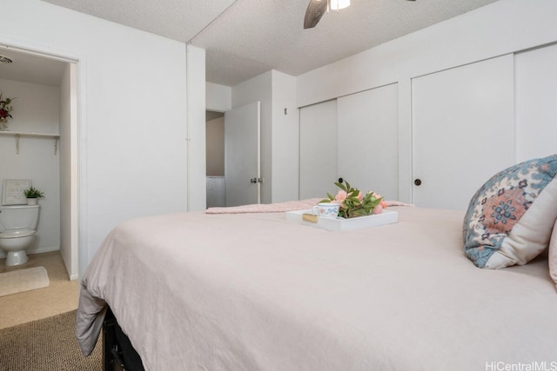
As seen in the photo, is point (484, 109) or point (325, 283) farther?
point (484, 109)

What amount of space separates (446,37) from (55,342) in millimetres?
3526

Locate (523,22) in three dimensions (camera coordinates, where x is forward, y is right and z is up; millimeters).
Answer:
(2043, 1726, 1153)

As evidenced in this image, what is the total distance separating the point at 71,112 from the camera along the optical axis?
2.49 meters

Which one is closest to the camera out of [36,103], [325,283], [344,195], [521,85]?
[325,283]

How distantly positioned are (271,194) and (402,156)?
1.55 meters

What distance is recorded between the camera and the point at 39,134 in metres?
3.45

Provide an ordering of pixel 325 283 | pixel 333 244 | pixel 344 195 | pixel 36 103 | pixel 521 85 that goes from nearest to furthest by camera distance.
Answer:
pixel 325 283 < pixel 333 244 < pixel 344 195 < pixel 521 85 < pixel 36 103

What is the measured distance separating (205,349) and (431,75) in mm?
2772

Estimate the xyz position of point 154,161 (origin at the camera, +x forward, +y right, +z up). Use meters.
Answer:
(2.66, -1.14, 0.22)

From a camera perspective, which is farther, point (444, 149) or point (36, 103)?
point (36, 103)

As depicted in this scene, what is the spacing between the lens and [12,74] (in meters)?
3.18

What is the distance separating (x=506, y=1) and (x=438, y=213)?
181 centimetres

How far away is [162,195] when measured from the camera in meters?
2.72

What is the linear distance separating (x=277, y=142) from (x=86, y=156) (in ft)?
6.65

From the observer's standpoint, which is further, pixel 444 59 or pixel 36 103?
pixel 36 103

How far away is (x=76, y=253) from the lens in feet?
9.05

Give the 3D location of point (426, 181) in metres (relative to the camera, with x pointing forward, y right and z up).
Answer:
(2.61, 1.33, 0.04)

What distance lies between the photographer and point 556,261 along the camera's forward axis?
1.72 feet

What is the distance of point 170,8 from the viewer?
2.26 metres

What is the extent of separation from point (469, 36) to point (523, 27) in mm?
338

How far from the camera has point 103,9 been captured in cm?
224

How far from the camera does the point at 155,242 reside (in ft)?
3.11
